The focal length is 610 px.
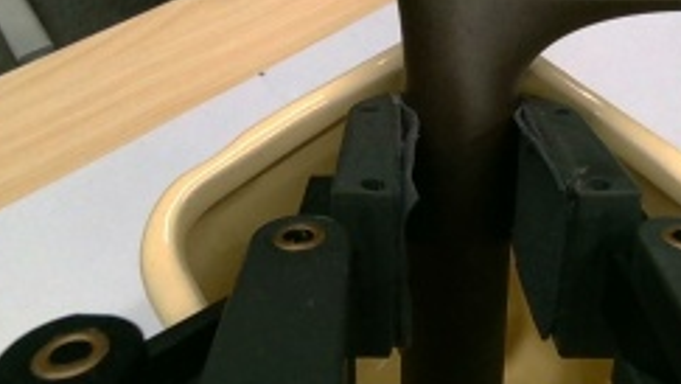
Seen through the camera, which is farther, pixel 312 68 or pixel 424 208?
pixel 312 68

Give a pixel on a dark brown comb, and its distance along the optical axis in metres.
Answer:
(483,21), 0.093 metres

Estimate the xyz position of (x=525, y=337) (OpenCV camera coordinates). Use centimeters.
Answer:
(5.7, 4.5, 18.6)

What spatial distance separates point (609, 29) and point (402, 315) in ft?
0.787

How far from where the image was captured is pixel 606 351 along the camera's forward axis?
0.083m

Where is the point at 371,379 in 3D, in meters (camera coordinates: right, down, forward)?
(0.010, 0.057, 0.189)

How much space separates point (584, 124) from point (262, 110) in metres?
0.183

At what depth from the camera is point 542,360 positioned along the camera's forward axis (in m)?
0.183

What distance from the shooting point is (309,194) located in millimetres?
105

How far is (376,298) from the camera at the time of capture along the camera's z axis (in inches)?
3.29

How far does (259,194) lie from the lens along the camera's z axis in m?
0.114

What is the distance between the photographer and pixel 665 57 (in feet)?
0.849

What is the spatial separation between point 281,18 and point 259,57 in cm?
3.1

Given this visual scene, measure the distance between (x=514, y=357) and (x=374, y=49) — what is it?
5.93 inches

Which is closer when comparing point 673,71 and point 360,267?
point 360,267

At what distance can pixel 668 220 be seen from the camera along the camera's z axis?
7.3 cm

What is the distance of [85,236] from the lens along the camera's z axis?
0.761 feet

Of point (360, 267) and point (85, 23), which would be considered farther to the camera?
point (85, 23)
